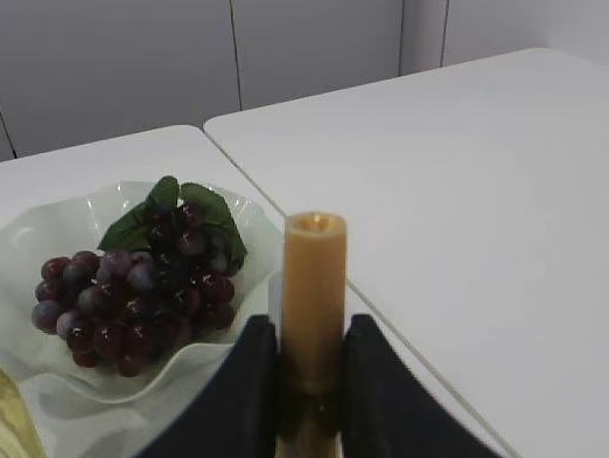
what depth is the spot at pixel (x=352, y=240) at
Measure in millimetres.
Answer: 496
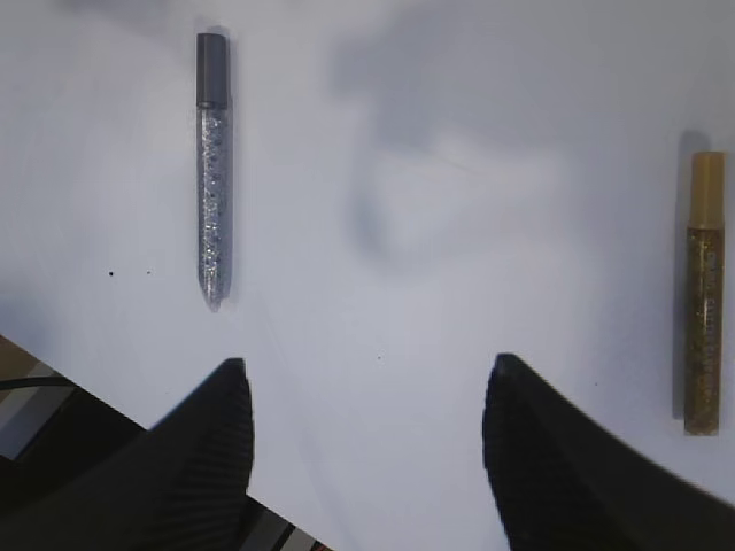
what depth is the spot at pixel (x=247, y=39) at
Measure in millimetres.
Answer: 262
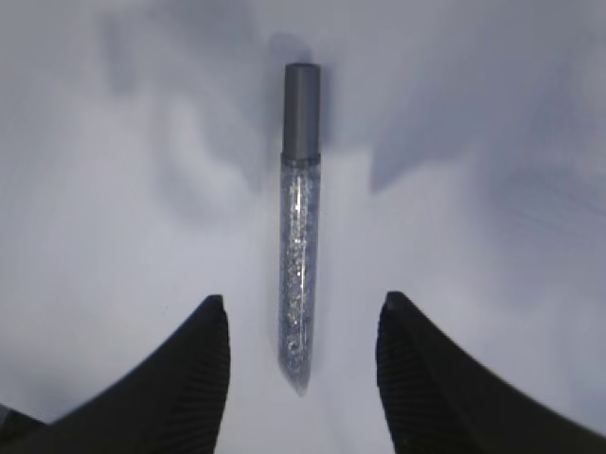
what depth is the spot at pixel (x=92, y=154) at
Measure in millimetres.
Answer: 168
